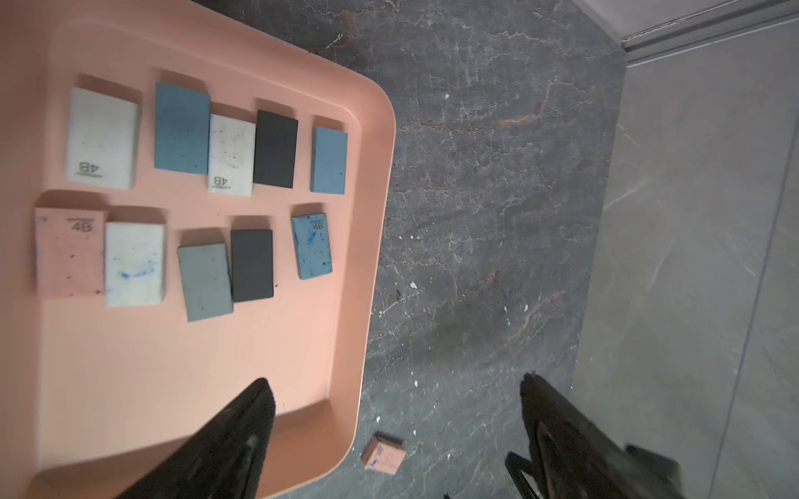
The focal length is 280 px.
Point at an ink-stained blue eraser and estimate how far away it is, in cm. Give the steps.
Pixel: (311, 247)
Edges: (308, 215), (317, 276)
Size in pixels = sqrt((317 - 308)^2 + (276 - 215)^2) = 62 px
Real size ≈ 4.3 cm
Depth = focal length * real size / size in pixels = 280 * 4.3 / 62 = 19.4 cm
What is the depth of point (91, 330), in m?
0.155
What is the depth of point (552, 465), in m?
0.081
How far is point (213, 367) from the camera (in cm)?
19.0
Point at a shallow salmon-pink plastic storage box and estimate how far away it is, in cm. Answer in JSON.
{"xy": [194, 367], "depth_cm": 18.5}
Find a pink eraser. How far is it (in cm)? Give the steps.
Pixel: (68, 252)
Edges: (68, 297), (70, 209)
Size in pixels = sqrt((70 - 68)^2 + (297 - 209)^2) = 88 px
Real size ≈ 4.3 cm
Depth = focal length * real size / size in pixels = 280 * 4.3 / 88 = 13.7 cm
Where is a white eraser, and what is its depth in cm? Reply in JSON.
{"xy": [101, 137], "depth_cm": 14.1}
